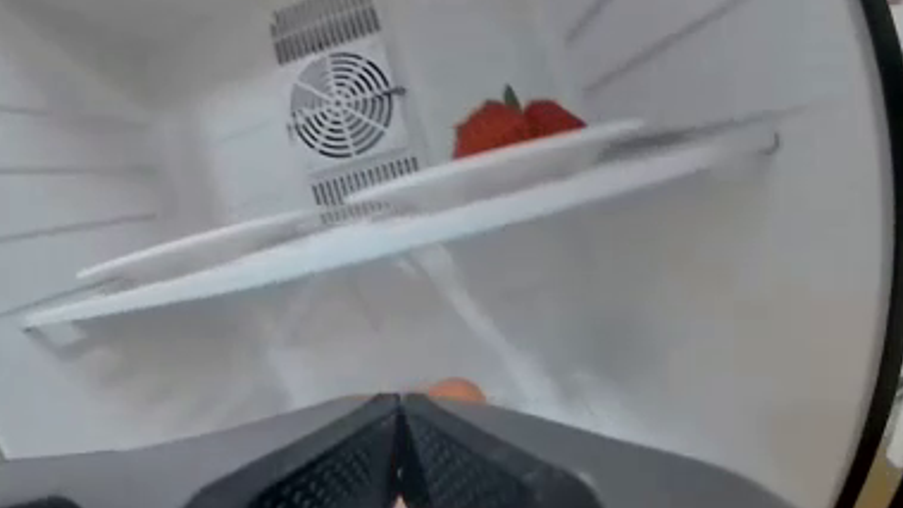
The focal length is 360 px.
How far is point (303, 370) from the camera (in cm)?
30.3
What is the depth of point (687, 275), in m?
0.155
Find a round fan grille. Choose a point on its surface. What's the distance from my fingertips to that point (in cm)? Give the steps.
Where the fingertips would meet: pixel (379, 387), depth ≈ 10.7 cm
Round fan grille: pixel (339, 98), depth ≈ 26.3 cm
Forward = object depth - fingertip depth = 26.3 - 10.7 = 15.6 cm
Right of the fingertips ≈ -4.0 cm
Down from the fingertips ≈ -14.3 cm
Distance = √(forward² + right² + down²) = √(15.6² + (-4.0)² + (-14.3)²) = 21.5 cm
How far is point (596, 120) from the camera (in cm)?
21.8
